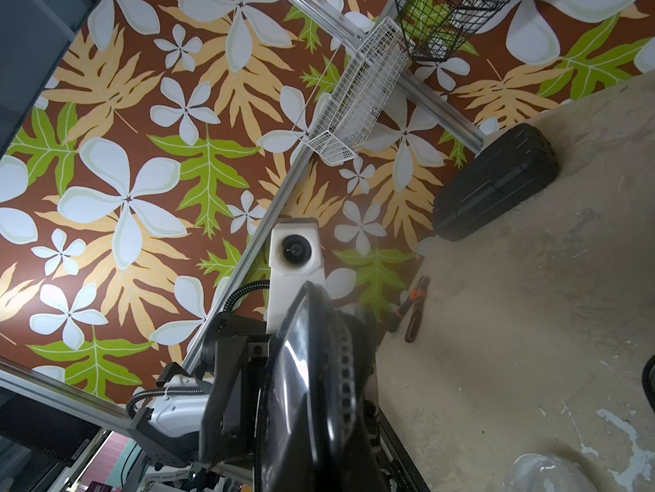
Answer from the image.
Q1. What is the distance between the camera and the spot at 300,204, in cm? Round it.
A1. ~74 cm

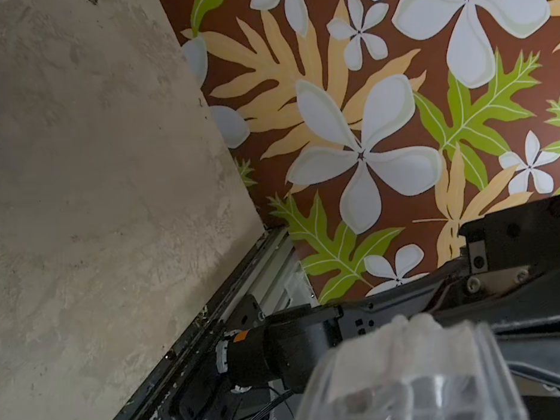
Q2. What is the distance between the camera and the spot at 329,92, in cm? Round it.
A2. ~67 cm

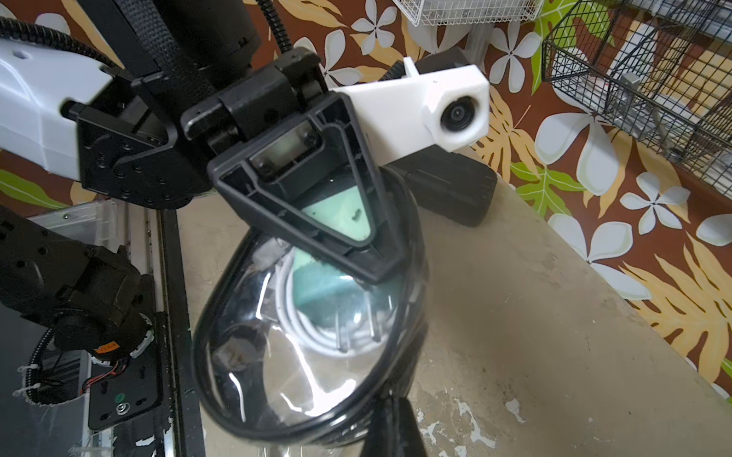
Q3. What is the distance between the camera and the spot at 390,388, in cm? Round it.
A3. ~10 cm

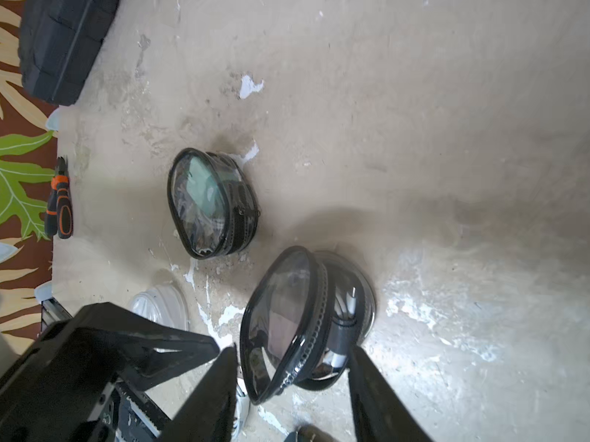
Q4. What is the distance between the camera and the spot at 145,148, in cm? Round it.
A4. ~34 cm

